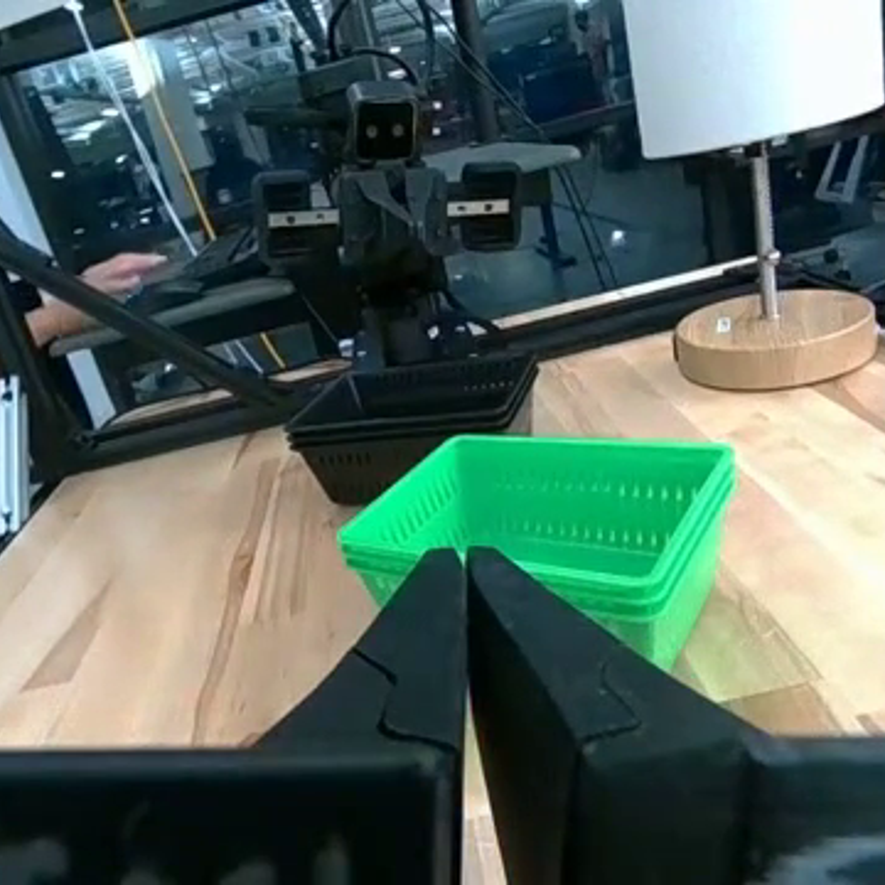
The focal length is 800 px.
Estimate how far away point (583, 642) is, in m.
0.076
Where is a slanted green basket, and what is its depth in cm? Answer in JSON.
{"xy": [598, 507], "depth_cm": 40.3}
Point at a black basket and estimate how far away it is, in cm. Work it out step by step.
Location: (362, 458)
Endpoints: (308, 461), (531, 364)
Size in the image = √((531 - 308)² + (461 - 364)²) = 243 px
True size ≈ 17.1 cm
Depth = focal length × true size / size in the image = 800 × 17.1 / 243 = 56.3 cm
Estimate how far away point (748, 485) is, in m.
0.453
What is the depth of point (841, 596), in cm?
35.2
